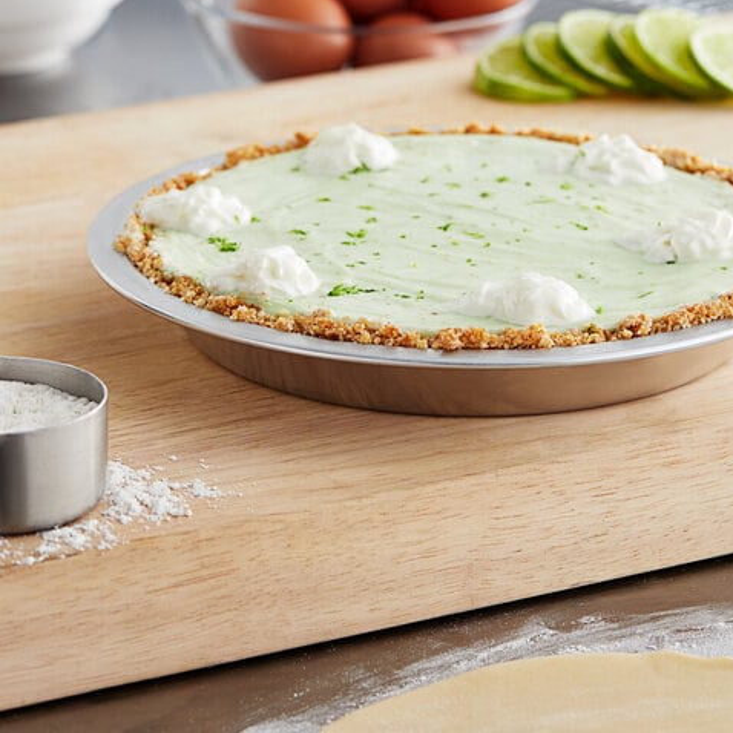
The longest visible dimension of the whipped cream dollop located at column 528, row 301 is 0.040 meters.
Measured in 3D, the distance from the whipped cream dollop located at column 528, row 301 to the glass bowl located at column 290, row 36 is 0.368 meters.
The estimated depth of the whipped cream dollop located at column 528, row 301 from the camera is 0.779 meters.
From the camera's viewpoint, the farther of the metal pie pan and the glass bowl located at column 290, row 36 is the glass bowl.
